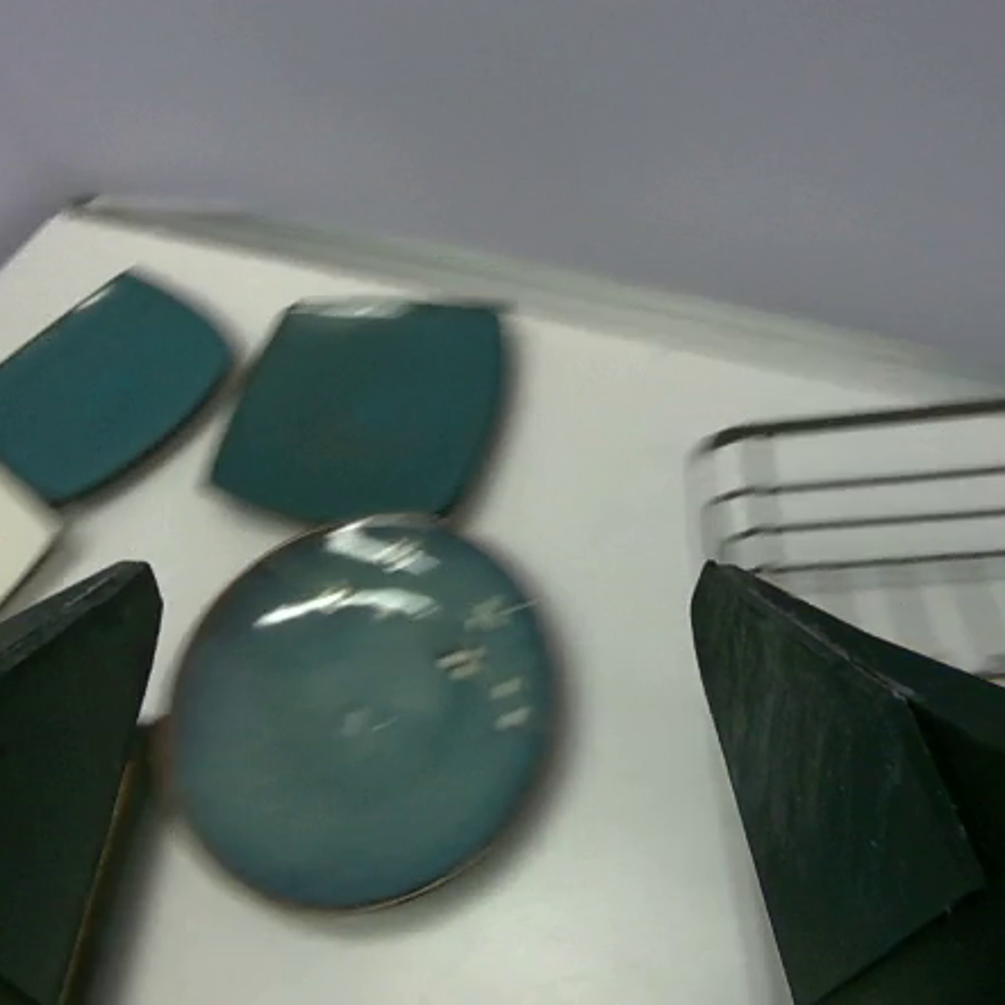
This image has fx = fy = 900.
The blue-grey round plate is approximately 20 cm in width.
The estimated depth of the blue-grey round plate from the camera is 45 cm.
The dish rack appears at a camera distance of 43 cm.
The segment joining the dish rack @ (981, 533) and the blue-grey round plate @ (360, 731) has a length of 32 cm.
